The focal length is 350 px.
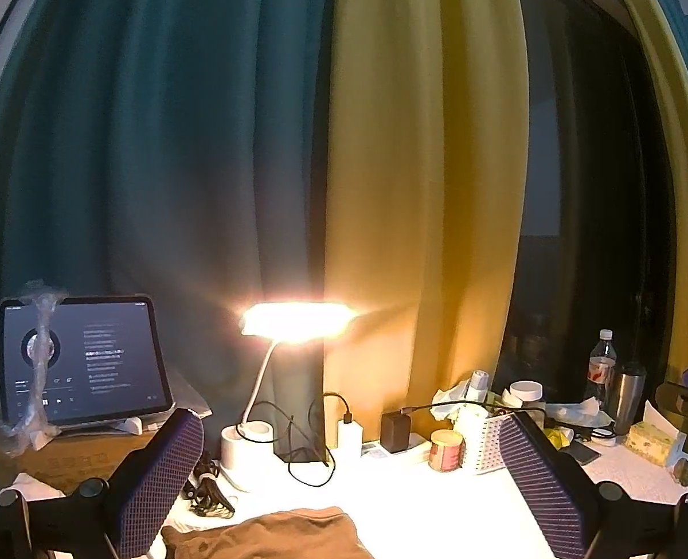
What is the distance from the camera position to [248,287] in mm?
471

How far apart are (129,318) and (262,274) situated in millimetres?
200

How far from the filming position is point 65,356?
0.321 m

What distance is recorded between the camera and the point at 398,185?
498mm

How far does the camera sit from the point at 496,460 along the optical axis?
50.4 cm

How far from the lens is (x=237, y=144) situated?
0.422 m

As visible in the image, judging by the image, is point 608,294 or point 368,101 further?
point 608,294

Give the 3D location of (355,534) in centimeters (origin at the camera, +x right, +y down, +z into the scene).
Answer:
(1.2, 30.5, 34.1)

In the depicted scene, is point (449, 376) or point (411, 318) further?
point (449, 376)

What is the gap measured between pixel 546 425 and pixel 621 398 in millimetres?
204

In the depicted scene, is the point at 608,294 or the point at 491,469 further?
the point at 608,294

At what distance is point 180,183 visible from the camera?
1.409 feet

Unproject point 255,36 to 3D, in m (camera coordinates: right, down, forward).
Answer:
(-0.126, -0.345, 0.396)

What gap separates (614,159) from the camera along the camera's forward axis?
791 mm

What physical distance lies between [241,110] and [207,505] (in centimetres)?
53.1

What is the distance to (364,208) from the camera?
0.504 m

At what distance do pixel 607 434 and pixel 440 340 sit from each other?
0.437 meters

